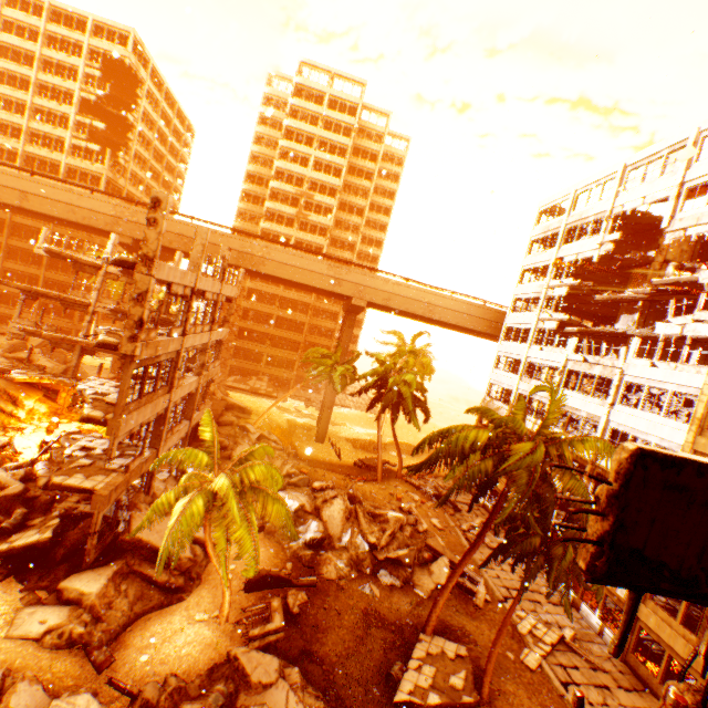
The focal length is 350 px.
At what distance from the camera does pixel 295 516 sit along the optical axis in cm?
2130

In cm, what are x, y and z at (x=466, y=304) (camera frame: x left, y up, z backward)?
(-1238, 543, -3903)

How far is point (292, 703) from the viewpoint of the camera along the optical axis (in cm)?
1185

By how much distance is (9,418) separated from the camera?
23.6 meters

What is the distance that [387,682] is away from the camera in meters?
14.0

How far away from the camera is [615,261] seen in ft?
96.2

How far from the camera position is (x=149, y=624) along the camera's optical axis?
13734 millimetres

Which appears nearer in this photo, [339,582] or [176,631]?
[176,631]

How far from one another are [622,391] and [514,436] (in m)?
13.1

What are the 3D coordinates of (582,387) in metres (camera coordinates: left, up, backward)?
(-46.83, -6.92, -72.56)

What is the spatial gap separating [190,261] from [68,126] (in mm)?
53827

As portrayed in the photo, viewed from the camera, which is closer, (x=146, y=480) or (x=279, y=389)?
(x=146, y=480)

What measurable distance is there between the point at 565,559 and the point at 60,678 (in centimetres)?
1672

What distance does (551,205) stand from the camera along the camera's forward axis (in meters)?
34.1

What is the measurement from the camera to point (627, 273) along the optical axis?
3150cm

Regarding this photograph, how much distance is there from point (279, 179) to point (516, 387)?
43.3 meters

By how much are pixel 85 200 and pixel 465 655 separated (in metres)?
44.6

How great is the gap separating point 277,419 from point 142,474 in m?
25.2

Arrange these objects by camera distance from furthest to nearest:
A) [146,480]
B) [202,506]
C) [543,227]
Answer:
[543,227]
[146,480]
[202,506]

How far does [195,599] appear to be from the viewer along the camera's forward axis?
15.0 meters

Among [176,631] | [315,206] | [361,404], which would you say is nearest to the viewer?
[176,631]

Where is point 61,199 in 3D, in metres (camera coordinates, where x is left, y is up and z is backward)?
(27.38, 14.44, -33.12)

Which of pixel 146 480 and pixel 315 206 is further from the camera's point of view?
pixel 315 206
